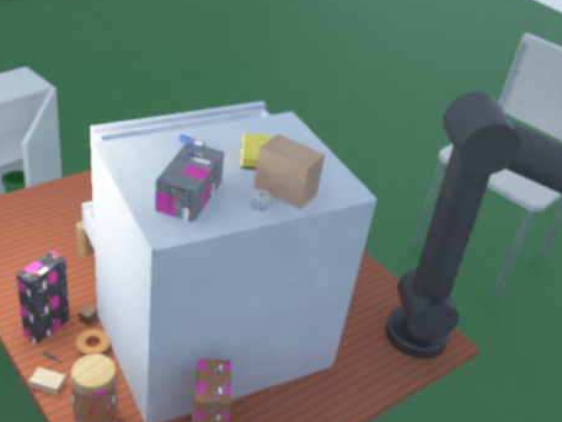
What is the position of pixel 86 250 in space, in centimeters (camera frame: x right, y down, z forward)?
(-46.5, 9.4, 172.9)

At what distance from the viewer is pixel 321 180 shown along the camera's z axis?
52.49 inches

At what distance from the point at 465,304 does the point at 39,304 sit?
71.10 inches

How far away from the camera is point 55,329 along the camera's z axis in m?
1.544

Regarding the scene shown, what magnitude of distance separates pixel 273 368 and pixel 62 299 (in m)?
0.467

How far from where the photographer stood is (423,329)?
157.7 cm

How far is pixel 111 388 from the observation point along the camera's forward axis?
1.287 m

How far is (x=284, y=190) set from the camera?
4.101ft

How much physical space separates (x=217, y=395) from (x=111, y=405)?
209 mm

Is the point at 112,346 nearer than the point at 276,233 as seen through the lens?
No

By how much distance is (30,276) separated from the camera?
55.71 inches

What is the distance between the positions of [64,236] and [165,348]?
2.099 ft

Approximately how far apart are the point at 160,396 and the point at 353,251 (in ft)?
1.477

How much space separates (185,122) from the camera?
1489mm

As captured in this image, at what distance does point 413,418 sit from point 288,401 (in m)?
0.990

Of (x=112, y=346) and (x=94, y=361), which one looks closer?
(x=94, y=361)

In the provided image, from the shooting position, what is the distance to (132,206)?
47.22 inches

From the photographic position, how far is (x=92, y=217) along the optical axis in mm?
1642

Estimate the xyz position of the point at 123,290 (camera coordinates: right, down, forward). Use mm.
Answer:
(-291, 148, 1337)

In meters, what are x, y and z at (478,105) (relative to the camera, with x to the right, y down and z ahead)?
(0.356, -0.190, 1.324)
